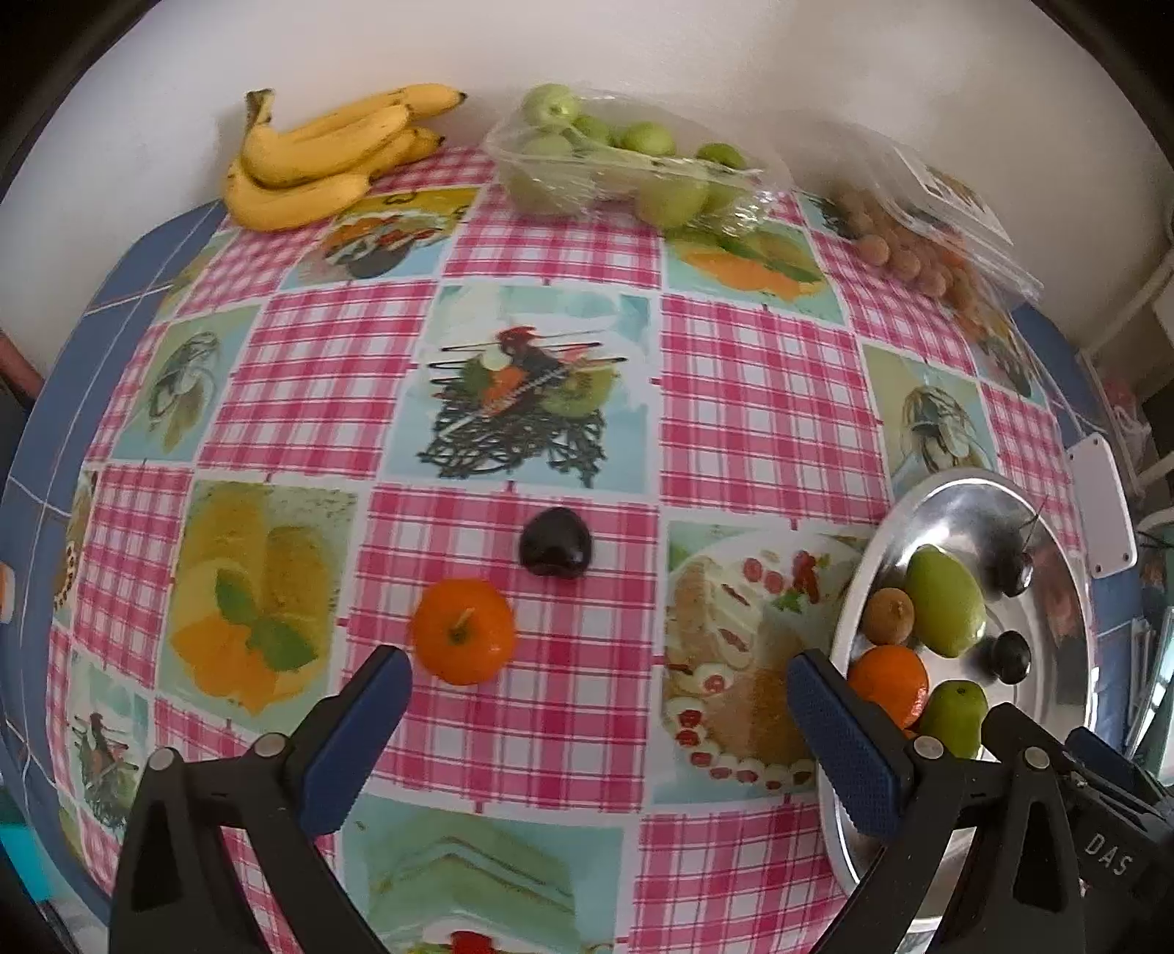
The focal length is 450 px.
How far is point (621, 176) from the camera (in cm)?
19.4
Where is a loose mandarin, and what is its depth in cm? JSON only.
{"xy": [461, 641], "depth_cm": 13.3}
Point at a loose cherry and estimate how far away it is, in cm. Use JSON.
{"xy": [555, 543], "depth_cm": 15.4}
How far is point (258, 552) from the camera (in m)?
0.16
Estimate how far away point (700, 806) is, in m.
0.14
